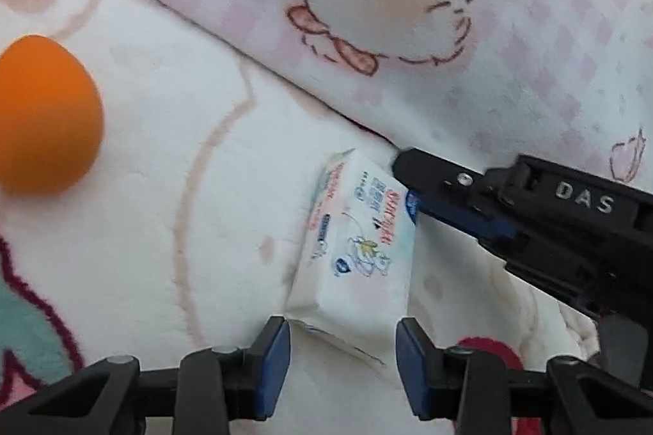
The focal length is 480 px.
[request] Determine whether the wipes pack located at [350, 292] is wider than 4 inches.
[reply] No
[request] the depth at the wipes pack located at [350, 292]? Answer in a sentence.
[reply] I'd estimate 6.7 inches.
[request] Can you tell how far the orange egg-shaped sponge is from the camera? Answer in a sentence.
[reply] It's roughly 4.2 inches from the lens.
